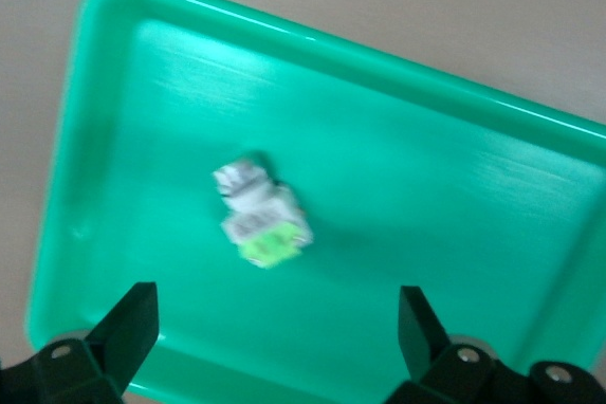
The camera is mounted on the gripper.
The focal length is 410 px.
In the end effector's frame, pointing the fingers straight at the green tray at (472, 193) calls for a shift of 4.4in to the right and 1.3in up.
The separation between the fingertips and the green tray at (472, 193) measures 5.7in.
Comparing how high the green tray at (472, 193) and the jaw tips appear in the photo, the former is higher.
